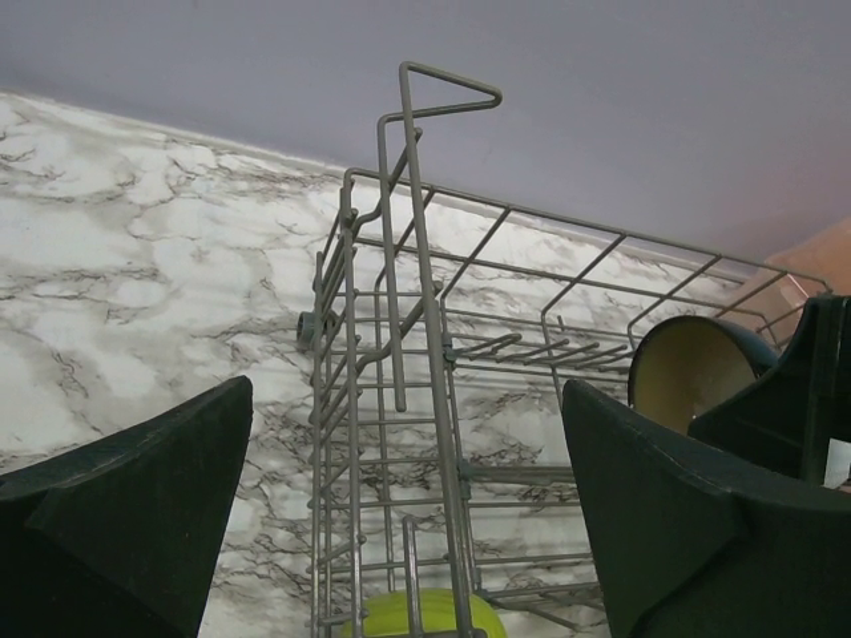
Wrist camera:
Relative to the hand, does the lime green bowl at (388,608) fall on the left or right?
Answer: Left
